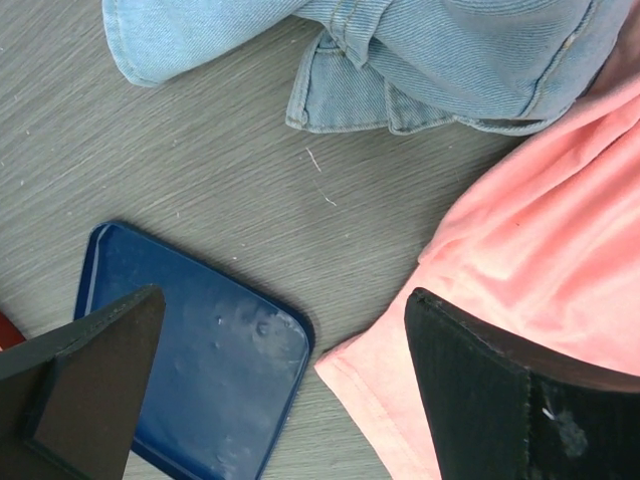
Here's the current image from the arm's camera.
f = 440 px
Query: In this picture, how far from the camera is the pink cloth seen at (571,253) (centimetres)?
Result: The distance between the lens and the pink cloth seen at (571,253) is 20.7 cm.
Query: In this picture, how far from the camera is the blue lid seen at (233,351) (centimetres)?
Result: The distance between the lens and the blue lid seen at (233,351) is 30.7 cm.
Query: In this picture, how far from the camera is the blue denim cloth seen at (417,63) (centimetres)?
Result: The distance between the lens and the blue denim cloth seen at (417,63) is 16.4 cm.
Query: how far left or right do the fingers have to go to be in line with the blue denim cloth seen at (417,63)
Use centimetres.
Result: Measured left/right from the fingertips, the blue denim cloth seen at (417,63) sits 5.2 cm to the right.
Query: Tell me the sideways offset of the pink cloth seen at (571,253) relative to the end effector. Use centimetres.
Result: Compared with the fingertips, the pink cloth seen at (571,253) sits off to the side by 13.9 cm to the right.
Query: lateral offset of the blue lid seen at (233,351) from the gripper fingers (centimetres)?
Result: To line the gripper up with the blue lid seen at (233,351), it needs to move 3.6 cm to the left.
